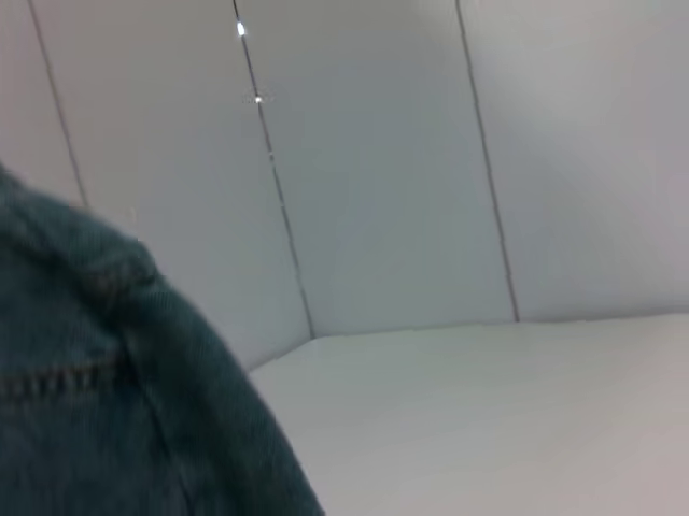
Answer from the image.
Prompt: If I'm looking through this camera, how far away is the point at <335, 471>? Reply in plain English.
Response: In this image, the depth of the point at <335, 471> is roughly 61.4 cm.

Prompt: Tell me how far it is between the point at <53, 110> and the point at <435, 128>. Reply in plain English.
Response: Measured in 3D, the distance from the point at <53, 110> to the point at <435, 128> is 48.7 cm.

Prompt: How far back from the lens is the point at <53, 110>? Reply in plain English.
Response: The point at <53, 110> is at a depth of 79.7 cm.

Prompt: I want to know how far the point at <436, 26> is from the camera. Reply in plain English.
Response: Looking through the camera, the point at <436, 26> is about 86.4 cm away.

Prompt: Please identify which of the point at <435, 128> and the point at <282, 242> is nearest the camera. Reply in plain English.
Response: Between the point at <435, 128> and the point at <282, 242>, the lens is nearest to the point at <435, 128>.

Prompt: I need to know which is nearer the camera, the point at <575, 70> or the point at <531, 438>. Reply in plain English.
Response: Comparing the point at <575, 70> and the point at <531, 438>, the smaller distance from the camera belongs to the point at <531, 438>.

